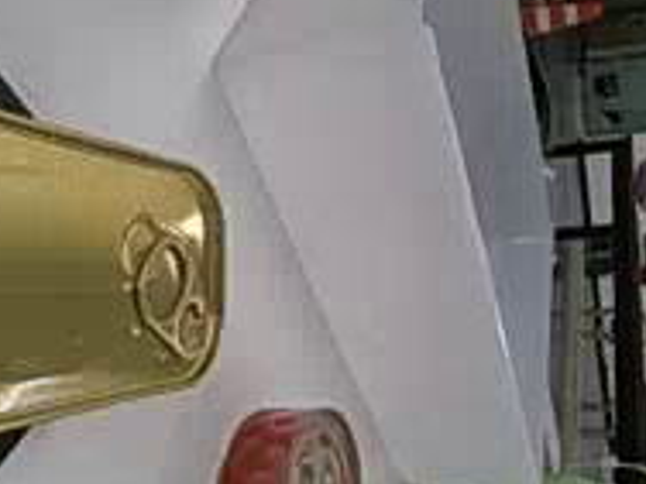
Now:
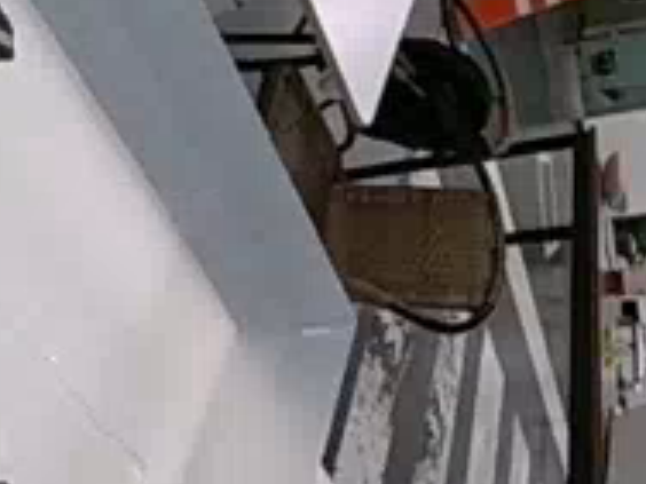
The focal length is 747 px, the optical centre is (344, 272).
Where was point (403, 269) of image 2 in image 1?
hidden
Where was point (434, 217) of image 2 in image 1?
hidden
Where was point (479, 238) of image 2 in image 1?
hidden
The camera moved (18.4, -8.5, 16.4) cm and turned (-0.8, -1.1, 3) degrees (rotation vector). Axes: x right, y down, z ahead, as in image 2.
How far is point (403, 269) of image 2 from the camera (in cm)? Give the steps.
In image 1: hidden, so can't triangulate
Depth by eye ≈ 158.7 cm
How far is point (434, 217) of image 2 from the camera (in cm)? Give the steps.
In image 1: hidden, so can't triangulate
Depth by eye ≈ 165.1 cm
